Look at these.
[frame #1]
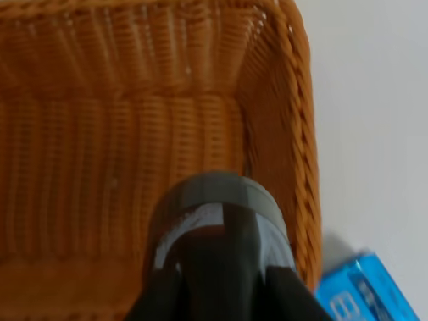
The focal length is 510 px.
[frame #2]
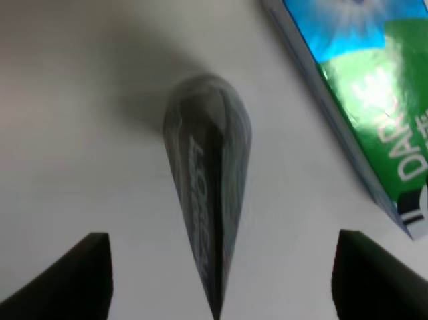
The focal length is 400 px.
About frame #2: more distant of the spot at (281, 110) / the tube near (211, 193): The spot at (281, 110).
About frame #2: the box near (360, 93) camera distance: 20 cm.
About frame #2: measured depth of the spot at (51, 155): 25 cm.
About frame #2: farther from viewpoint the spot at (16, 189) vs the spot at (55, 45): The spot at (16, 189).
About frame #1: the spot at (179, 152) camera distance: 36 cm.
